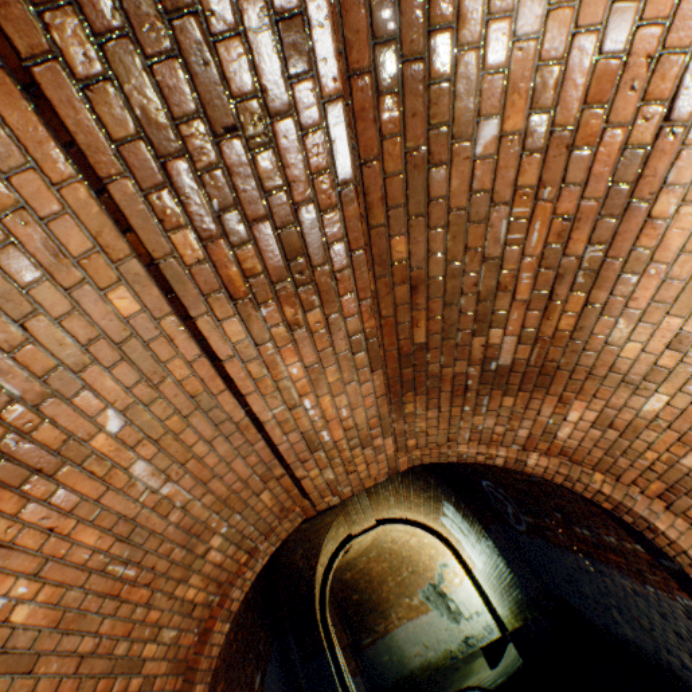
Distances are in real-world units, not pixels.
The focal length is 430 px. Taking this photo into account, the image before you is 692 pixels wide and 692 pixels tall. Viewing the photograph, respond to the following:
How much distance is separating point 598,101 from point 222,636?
4.18 m

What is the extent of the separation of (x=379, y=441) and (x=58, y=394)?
225cm

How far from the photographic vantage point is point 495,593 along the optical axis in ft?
34.8

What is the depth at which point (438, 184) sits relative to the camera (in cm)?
188

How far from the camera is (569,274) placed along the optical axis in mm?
2210

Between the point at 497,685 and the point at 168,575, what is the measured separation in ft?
24.7

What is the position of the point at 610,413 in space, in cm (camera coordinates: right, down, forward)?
(182, 47, 295)

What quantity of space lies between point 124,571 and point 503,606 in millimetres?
10923

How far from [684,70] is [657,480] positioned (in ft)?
9.30

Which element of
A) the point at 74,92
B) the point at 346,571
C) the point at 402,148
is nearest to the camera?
the point at 74,92

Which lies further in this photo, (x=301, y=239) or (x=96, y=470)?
(x=96, y=470)

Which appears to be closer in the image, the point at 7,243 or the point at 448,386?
the point at 7,243

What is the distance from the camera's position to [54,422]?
1.72 meters

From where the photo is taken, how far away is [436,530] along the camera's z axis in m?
12.8

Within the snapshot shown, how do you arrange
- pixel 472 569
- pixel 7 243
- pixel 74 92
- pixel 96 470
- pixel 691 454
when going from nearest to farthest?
pixel 74 92, pixel 7 243, pixel 96 470, pixel 691 454, pixel 472 569

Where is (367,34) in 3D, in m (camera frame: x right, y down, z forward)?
(0.07, -1.00, 1.43)

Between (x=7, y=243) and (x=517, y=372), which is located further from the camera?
(x=517, y=372)

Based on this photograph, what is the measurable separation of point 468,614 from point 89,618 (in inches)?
555

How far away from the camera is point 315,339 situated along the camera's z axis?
221 cm

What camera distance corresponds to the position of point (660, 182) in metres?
1.75

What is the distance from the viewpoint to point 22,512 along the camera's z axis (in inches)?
68.1

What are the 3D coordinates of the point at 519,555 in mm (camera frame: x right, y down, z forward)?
(3153, 3826, 7641)

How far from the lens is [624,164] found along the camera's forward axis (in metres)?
1.74
